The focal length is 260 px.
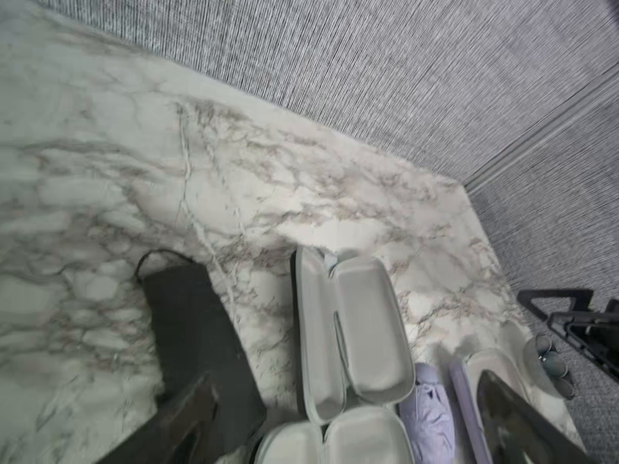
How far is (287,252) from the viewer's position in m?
0.354

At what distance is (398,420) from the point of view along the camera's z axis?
267mm

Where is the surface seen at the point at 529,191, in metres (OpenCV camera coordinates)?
(0.621, -0.107, 0.659)

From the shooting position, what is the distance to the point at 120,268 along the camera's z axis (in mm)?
261

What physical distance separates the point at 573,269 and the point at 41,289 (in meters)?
0.925

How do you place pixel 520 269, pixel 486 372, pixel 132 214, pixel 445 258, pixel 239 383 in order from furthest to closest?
1. pixel 520 269
2. pixel 445 258
3. pixel 132 214
4. pixel 239 383
5. pixel 486 372

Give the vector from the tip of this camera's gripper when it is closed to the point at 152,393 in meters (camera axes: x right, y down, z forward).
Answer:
(-0.140, 0.072, 0.135)

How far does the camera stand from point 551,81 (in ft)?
1.820

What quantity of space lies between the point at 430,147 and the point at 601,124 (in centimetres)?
39.7

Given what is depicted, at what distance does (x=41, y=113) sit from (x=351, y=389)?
41.9 centimetres

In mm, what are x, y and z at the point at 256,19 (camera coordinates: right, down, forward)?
(-80, -312, 426)

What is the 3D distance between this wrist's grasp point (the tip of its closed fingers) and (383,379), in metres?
0.259

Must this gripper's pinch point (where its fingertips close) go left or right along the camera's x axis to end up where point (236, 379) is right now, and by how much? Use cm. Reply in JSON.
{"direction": "left", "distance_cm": 7.3}

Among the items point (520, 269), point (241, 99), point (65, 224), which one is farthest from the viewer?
point (520, 269)

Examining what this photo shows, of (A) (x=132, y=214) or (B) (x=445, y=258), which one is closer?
(A) (x=132, y=214)

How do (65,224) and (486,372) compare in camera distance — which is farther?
(65,224)

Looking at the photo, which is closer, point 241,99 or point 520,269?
point 241,99

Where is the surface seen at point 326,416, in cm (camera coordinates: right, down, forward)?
(1.8, 17.2, 25.4)

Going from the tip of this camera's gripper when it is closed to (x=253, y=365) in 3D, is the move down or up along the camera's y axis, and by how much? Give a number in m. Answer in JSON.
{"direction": "down", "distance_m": 0.076}

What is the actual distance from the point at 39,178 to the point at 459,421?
0.554 metres

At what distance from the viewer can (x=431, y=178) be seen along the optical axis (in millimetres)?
669

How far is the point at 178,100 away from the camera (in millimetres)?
376

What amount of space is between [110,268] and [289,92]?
0.404m

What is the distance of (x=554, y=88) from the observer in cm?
57.0

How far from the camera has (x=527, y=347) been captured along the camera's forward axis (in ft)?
1.527

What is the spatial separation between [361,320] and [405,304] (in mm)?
111

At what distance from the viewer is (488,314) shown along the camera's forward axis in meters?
0.513
